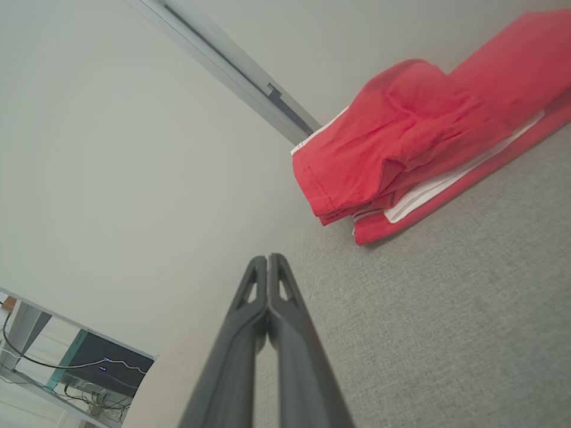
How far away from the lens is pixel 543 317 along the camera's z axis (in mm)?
133

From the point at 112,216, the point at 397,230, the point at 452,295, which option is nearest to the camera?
the point at 452,295

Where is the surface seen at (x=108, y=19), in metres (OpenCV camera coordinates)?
(-0.360, -0.397, 0.589)

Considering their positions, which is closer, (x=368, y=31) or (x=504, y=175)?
(x=504, y=175)

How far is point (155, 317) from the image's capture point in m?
0.978

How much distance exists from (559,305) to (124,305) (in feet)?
3.610

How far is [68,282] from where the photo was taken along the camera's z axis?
0.906 meters

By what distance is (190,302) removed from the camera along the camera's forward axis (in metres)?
0.945

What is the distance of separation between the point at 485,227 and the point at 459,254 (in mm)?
21

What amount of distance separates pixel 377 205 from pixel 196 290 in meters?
0.799

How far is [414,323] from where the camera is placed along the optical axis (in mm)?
186

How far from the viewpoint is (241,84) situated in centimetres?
65.1

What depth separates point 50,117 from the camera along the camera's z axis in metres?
0.672

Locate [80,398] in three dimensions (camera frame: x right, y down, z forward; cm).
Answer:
(-109.3, 98.4, 138.8)

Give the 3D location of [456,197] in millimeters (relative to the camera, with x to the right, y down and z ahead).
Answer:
(123, -12, 220)

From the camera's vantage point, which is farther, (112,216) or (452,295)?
(112,216)

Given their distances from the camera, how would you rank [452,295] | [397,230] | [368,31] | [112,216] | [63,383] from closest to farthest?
[452,295], [397,230], [368,31], [112,216], [63,383]

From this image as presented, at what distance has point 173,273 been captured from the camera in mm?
890

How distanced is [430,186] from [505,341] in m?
0.125

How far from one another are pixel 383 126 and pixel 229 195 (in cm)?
53.6

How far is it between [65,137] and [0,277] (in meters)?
0.647

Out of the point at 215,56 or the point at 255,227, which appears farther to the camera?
the point at 255,227

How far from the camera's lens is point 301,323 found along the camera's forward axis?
0.077 m
